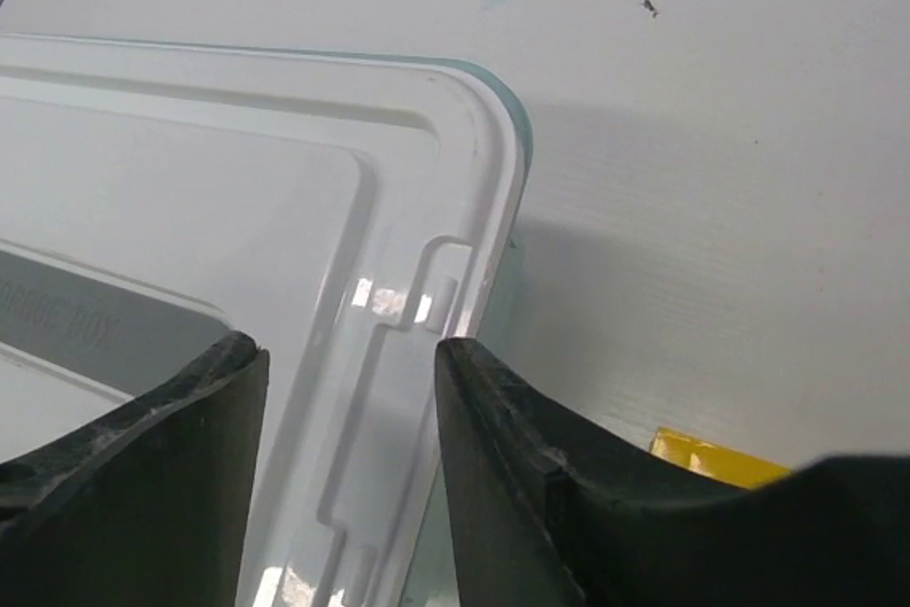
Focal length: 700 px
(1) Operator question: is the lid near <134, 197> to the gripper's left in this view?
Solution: yes
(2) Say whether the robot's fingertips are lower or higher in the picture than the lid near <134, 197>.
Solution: In the picture, the robot's fingertips appear lower than the lid near <134, 197>.
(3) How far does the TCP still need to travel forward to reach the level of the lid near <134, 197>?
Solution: About 0.096 meters along the axis.
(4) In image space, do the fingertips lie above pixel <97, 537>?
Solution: Yes.
